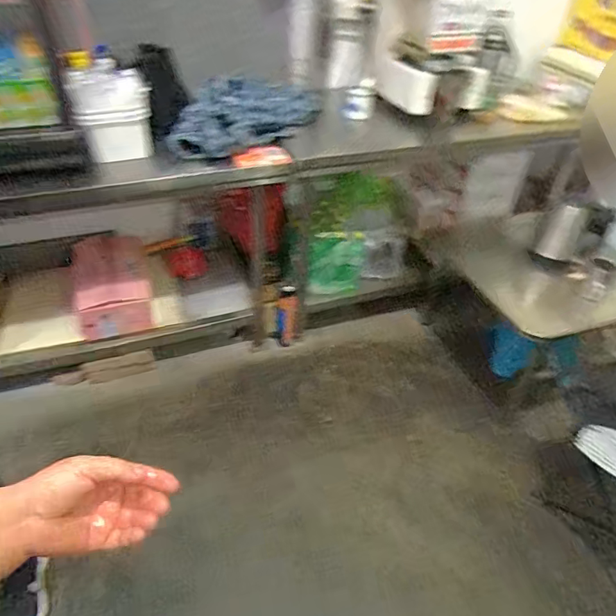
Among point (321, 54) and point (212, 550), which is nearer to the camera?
point (212, 550)

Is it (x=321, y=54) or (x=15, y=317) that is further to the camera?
(x=321, y=54)

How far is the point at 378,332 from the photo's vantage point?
2080 millimetres

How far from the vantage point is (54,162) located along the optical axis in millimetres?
1217

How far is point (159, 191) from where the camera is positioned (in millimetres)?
1341

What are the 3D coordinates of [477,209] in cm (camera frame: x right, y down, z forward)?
(70.7, -41.3, 208.7)

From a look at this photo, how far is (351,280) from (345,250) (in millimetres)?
146

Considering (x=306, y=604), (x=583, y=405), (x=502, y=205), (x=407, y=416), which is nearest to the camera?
(x=306, y=604)

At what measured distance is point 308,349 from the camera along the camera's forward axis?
2021mm

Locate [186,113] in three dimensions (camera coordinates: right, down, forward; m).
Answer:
(-0.369, -0.590, 1.472)

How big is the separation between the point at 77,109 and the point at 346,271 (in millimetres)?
1072

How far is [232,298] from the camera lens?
1.922 m

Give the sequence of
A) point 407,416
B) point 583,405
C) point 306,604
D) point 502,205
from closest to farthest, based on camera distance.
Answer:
point 306,604 → point 583,405 → point 407,416 → point 502,205

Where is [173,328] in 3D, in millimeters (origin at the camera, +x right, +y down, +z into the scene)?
(-487, 73, 1753)

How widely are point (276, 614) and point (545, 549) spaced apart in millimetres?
794

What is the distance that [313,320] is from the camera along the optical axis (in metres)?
2.038

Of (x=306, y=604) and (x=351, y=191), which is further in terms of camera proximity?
(x=351, y=191)

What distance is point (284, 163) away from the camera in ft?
4.775

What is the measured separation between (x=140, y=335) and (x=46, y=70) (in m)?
0.875

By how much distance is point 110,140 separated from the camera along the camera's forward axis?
1.307 meters

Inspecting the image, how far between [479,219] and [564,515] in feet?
3.787

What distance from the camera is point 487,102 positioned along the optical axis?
1.806 m

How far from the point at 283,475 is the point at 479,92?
148.9 centimetres
